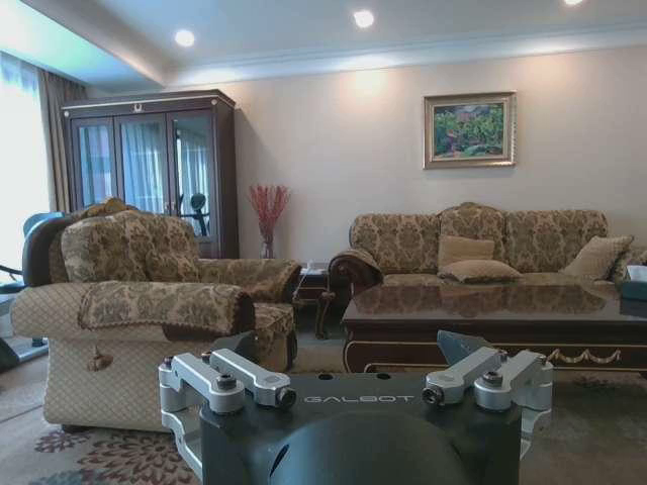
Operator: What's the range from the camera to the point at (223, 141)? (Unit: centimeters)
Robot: Roughly 363.9 cm.
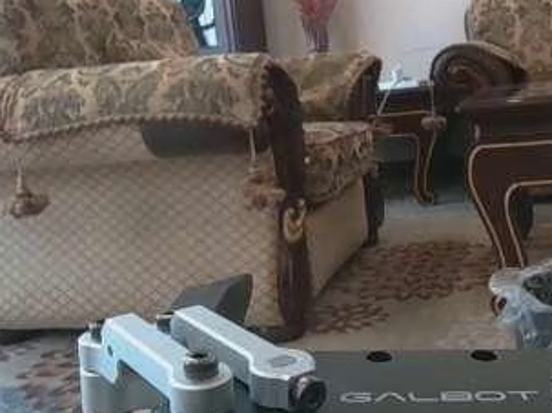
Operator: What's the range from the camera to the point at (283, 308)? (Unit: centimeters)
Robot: Roughly 167.0 cm.
